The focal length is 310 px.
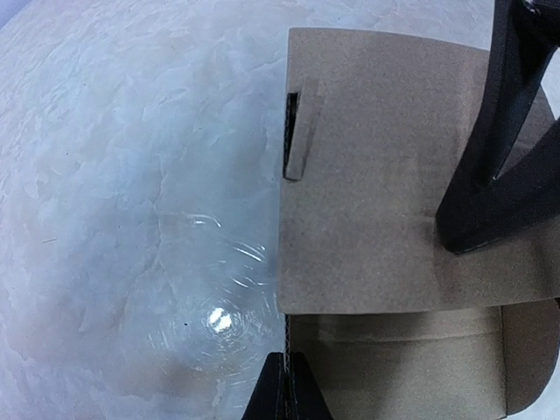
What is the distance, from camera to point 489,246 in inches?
2.86

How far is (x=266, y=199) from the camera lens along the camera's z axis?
14.9cm

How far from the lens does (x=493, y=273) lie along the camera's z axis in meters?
0.071

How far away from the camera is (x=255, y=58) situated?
0.592ft

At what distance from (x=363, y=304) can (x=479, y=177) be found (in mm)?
42

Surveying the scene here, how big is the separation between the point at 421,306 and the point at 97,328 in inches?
5.77

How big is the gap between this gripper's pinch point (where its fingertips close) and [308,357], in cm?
2.5

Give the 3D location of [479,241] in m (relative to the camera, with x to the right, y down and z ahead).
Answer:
(0.047, 0.007, 0.062)

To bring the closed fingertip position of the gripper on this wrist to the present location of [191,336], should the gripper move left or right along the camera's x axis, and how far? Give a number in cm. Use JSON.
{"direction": "left", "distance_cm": 4.2}

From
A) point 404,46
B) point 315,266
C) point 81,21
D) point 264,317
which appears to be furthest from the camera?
point 81,21

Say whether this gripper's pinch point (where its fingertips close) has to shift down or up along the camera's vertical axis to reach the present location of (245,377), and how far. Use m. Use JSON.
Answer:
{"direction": "down", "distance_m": 0.023}

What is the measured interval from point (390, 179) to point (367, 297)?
0.107ft

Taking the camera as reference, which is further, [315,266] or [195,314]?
[195,314]

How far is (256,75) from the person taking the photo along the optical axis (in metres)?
0.175

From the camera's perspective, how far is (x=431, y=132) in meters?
0.086

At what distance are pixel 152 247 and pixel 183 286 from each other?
0.026m

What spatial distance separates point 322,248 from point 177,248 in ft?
0.296

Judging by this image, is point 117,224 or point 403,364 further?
point 117,224

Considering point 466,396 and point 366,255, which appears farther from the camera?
point 466,396

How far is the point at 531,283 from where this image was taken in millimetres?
69

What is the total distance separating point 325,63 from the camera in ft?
0.316

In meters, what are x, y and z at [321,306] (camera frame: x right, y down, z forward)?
(0.010, 0.023, 0.071)

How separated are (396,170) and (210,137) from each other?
11.0cm

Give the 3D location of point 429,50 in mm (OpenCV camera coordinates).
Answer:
(57, -61, 98)

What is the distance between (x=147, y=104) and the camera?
173mm

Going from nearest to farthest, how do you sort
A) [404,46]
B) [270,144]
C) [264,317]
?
[404,46] < [264,317] < [270,144]

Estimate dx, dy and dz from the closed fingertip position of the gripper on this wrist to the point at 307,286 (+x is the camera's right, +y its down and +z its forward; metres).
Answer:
(0.005, -0.032, -0.021)
